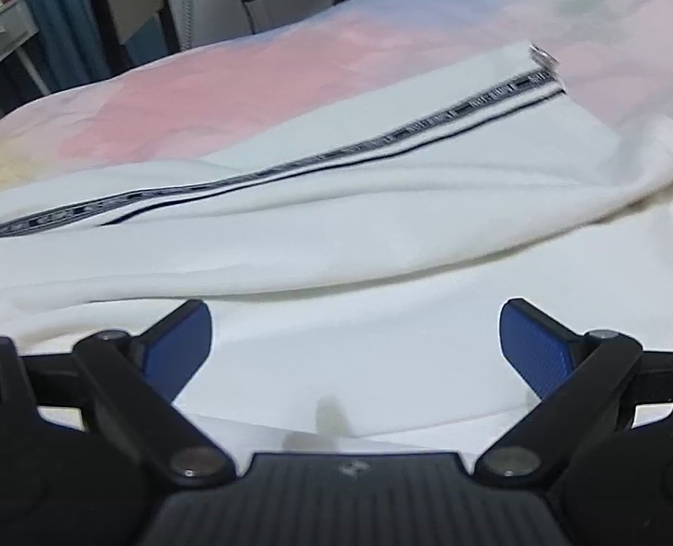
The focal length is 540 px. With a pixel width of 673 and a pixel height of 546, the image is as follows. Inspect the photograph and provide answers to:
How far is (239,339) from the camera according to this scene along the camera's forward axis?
30.4 cm

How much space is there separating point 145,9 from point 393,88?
3.334 feet

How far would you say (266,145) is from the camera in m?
0.448

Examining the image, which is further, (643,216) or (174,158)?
(174,158)

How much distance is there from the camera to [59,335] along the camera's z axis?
324 millimetres

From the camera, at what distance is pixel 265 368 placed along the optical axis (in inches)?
11.32

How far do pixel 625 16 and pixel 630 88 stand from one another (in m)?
0.136

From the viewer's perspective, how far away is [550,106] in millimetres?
386

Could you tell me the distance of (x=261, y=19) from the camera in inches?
45.80

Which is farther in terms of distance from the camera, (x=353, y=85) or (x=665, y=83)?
(x=353, y=85)

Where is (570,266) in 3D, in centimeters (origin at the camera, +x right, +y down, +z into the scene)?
(13.3, -0.1, 28.7)

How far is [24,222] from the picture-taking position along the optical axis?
0.433 m

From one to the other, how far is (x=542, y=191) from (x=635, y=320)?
9.8cm

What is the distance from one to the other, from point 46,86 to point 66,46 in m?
0.186

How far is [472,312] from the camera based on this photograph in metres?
0.284

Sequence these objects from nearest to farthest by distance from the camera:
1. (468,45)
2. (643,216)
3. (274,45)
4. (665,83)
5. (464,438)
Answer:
(464,438) < (643,216) < (665,83) < (468,45) < (274,45)

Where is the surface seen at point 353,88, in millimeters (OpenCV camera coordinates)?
(16, -171, 481)

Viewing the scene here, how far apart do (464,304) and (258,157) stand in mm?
233

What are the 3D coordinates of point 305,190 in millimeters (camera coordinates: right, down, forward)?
(-21, -57, 367)

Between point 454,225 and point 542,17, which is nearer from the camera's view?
point 454,225

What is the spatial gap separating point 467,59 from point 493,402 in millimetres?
317

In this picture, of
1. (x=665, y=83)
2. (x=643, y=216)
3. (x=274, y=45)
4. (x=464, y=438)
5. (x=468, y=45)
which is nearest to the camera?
(x=464, y=438)

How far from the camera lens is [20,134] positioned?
25.54 inches
